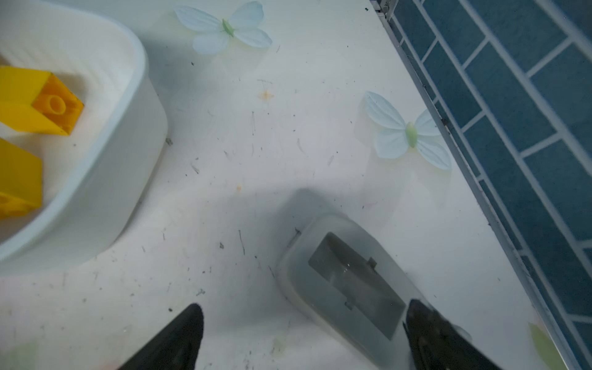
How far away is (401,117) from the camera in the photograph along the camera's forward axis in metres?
0.23

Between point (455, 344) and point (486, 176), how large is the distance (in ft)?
0.92

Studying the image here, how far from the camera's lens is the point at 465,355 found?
64mm

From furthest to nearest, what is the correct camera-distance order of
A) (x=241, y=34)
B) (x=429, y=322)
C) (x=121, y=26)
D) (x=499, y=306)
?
(x=241, y=34) → (x=499, y=306) → (x=121, y=26) → (x=429, y=322)

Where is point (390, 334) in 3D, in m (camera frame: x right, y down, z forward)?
(0.049, 0.072, 0.114)

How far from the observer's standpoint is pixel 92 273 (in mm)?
141

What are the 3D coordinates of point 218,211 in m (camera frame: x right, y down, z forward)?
(-0.066, 0.014, 0.167)

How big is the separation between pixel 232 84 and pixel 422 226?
0.743 feet

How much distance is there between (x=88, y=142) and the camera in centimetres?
17.0

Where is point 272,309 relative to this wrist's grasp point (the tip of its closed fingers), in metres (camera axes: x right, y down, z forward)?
(-0.019, 0.027, 0.053)

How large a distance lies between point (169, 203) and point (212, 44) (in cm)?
17.7

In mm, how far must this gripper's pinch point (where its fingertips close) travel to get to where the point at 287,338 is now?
65

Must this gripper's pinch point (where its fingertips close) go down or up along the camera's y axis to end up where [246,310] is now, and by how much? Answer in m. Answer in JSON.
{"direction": "down", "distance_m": 0.026}

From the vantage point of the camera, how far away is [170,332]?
0.07 metres

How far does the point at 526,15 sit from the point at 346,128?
0.668ft

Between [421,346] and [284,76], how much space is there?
0.24 meters

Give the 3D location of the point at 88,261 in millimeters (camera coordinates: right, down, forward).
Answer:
(-147, 44, 143)

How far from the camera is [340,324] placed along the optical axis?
0.364ft

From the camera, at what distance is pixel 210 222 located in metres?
0.16

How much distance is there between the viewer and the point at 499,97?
0.784 feet

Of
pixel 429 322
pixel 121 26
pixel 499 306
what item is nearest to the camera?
pixel 429 322

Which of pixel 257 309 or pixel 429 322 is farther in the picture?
pixel 257 309

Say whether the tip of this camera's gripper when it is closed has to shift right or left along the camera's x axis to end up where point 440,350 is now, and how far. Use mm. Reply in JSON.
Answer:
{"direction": "right", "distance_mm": 49}

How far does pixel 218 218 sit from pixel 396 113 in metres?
0.21

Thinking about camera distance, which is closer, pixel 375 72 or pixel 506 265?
pixel 506 265

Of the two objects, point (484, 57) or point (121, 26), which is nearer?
point (121, 26)

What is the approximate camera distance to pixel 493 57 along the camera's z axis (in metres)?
0.24
